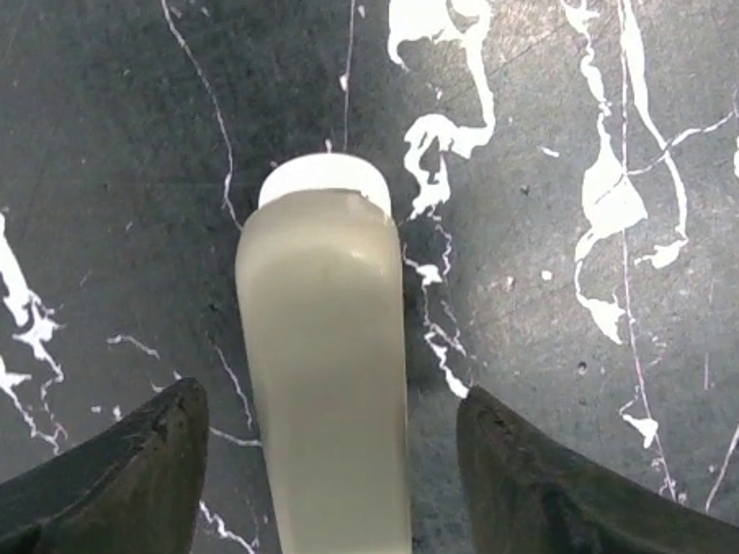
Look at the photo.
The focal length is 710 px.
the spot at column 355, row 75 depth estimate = 6.3 inches
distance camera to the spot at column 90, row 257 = 6.7 inches
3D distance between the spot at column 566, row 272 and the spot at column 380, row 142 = 2.2 inches
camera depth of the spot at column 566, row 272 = 6.8 inches
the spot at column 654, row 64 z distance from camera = 6.3 inches
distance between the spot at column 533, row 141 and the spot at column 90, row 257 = 4.3 inches
